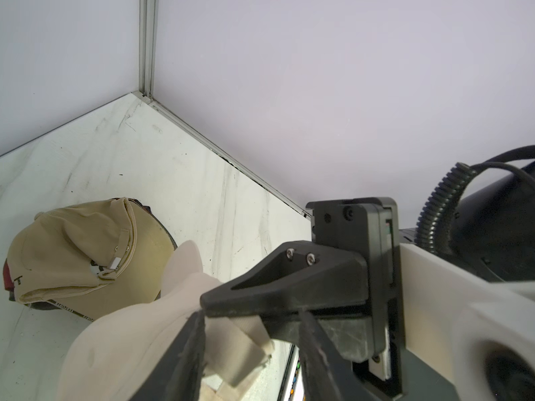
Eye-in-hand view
<question>how far sideways is the tan cap at (x=77, y=250) from the tool tip
(Unit: centimetres)</question>
<answer>The lateral shift required before the jaws line up with the tan cap at (x=77, y=250) is 30.5 cm to the left.</answer>
